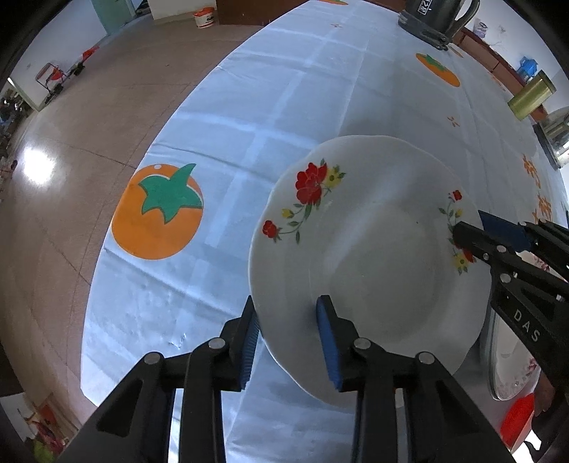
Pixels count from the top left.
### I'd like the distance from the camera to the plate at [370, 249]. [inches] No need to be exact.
About 6in

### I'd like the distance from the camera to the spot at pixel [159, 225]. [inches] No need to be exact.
About 6in

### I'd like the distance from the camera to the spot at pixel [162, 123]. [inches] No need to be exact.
About 43in

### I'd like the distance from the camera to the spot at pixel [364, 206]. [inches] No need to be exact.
About 6in

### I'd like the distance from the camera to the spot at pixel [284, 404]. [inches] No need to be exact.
About 5in

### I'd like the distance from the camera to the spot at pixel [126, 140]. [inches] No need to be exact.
About 42in

